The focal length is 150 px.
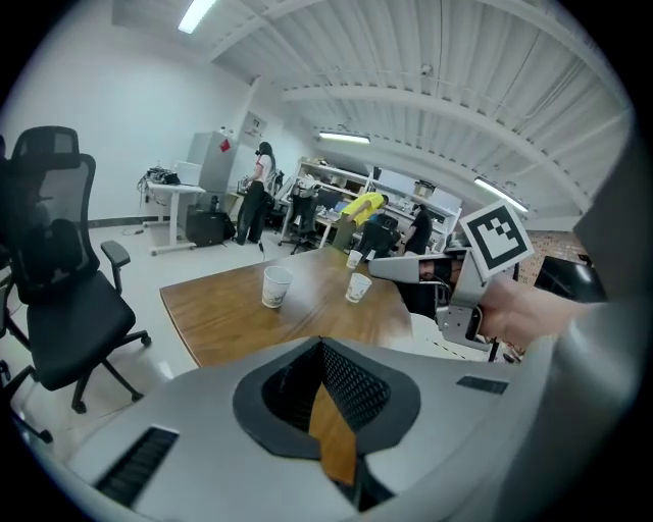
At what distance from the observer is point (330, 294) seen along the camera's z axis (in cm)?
53.0

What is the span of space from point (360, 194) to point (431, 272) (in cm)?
347.9

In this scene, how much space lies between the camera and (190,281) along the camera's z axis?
32.4cm

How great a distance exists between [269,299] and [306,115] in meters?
4.323

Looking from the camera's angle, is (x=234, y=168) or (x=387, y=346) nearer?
(x=387, y=346)

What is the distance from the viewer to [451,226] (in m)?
2.511

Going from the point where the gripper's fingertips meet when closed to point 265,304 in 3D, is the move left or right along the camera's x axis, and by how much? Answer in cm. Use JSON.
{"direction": "left", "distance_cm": 15.4}

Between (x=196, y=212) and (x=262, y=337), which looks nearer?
(x=262, y=337)

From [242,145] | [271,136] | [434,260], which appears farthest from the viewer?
[271,136]

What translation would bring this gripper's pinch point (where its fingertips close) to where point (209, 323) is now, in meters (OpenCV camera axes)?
(-0.237, 0.082, 0.147)

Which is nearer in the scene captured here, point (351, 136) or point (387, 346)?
point (387, 346)

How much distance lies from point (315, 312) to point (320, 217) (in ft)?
8.187

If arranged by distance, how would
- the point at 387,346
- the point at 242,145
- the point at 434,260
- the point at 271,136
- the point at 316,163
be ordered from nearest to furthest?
the point at 434,260 → the point at 387,346 → the point at 242,145 → the point at 271,136 → the point at 316,163

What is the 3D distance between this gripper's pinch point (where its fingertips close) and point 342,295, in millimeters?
454

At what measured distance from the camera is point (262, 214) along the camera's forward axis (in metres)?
2.270

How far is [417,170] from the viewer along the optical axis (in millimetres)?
2950

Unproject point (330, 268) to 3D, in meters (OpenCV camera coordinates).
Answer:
(0.035, 0.055, 0.741)

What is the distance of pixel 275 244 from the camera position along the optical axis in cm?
278.6

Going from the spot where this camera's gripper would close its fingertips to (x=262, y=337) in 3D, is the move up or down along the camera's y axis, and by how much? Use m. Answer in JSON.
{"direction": "down", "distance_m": 0.113}

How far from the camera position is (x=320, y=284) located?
1.862ft

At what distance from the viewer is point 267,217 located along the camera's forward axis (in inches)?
138.24

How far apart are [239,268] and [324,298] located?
0.299 metres

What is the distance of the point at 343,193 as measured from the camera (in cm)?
355.7

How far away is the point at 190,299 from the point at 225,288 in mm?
97

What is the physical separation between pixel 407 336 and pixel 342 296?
0.264m

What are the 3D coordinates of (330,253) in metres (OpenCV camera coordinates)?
(0.046, -0.026, 0.973)

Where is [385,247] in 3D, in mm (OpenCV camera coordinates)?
(867, -143, 2049)
